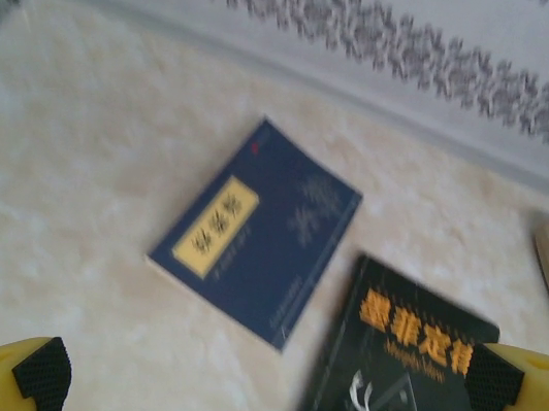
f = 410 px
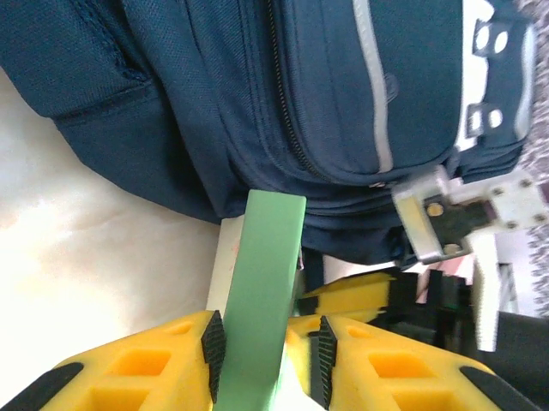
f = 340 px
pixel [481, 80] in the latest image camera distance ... 26.3cm
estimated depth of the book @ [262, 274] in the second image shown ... 9.6cm
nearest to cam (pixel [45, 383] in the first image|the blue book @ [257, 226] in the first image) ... Pixel [45, 383] in the first image
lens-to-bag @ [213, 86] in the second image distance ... 12.0cm
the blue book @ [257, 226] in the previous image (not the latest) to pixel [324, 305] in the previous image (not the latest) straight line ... 9.1cm
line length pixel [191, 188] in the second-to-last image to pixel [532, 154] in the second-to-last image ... 44.1cm
